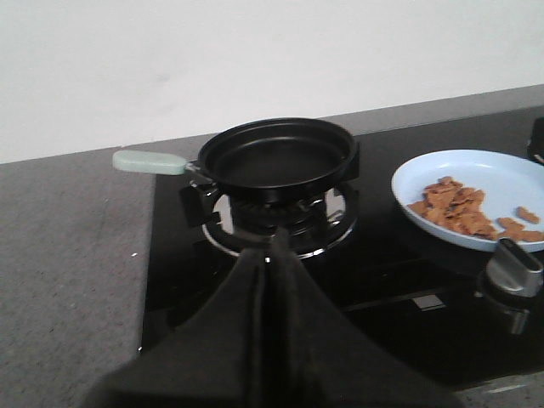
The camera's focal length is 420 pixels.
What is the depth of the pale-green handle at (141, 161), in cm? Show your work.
Real size: about 6.4 cm
Opposite edges: (112, 159), (186, 166)
Size in pixels = sqrt((186 - 112)^2 + (166 - 159)^2) = 74 px
Distance from the camera = focal length * real size / size in pixels = 420 * 6.4 / 74 = 36.3 cm
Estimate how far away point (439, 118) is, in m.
0.683
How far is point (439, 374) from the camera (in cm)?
29.9
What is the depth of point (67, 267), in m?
0.438
